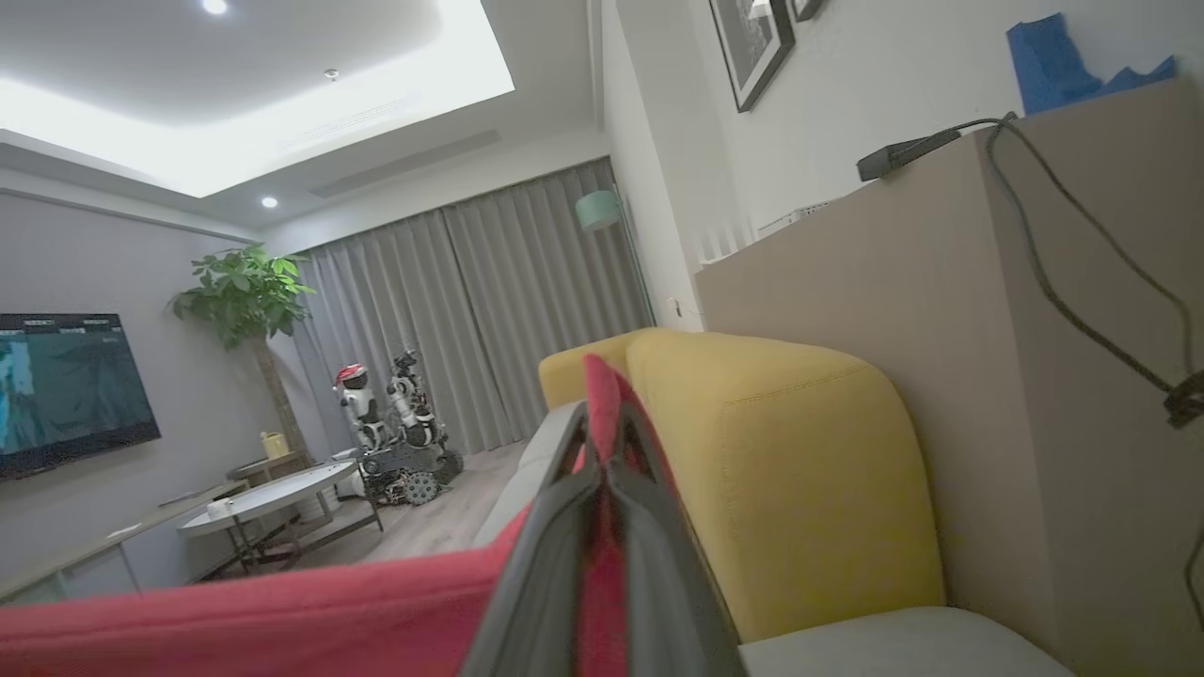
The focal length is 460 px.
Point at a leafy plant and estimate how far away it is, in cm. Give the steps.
Position in the image: (245, 297)
Edge pixels: (231, 249), (252, 338)
Span in the image = sqrt((252 - 231)^2 + (338 - 249)^2) = 91 px
Real span: about 60.9 cm
Distance = focal length * real span / span in the image = 460 * 60.9 / 91 = 307.8 cm
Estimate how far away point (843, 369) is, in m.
0.663
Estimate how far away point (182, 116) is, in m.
2.542
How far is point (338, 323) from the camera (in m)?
3.948
